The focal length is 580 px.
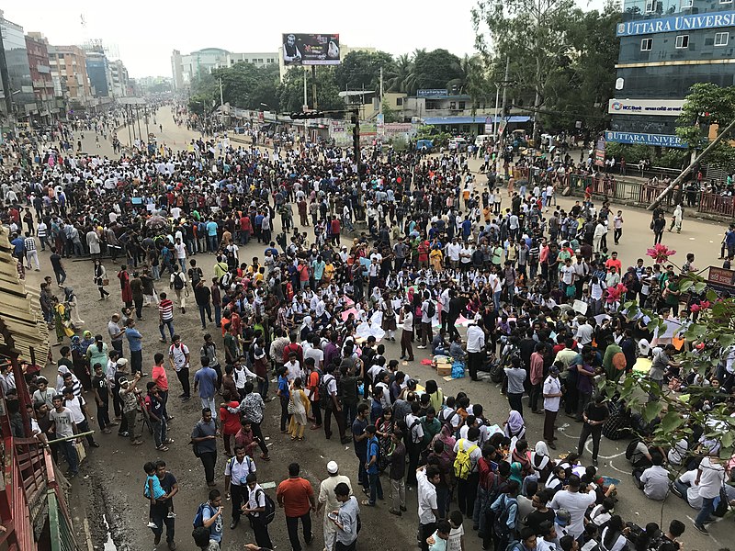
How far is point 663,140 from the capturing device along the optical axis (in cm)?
3241

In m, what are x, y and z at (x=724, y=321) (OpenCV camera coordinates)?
(2.72, 0.35, 4.41)

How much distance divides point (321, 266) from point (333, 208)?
802cm

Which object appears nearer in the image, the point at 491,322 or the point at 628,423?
the point at 628,423

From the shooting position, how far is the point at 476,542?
7129 mm

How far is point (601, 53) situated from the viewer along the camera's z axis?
41781 millimetres

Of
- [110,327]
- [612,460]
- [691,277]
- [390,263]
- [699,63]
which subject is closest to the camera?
[691,277]

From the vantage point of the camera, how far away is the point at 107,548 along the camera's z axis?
21.5 ft

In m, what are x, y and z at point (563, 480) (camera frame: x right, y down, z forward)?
(2.16, 2.26, 6.38)

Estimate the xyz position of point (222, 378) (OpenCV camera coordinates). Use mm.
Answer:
(-2493, 1781, 9984)

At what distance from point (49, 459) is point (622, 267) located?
610 inches

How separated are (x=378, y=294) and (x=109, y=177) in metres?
19.5

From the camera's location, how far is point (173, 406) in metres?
10.4

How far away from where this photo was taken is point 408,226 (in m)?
19.3

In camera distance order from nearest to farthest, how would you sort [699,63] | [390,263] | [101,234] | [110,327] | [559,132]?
[110,327] → [390,263] → [101,234] → [699,63] → [559,132]

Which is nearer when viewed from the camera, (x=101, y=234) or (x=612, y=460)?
(x=612, y=460)

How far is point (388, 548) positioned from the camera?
7.03m

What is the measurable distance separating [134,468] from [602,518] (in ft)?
21.3

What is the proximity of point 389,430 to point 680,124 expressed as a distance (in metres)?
28.3

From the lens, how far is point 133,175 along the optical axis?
30.2 m

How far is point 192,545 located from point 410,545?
2.69 meters

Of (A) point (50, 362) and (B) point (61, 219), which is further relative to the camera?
(B) point (61, 219)

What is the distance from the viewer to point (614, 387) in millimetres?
3742
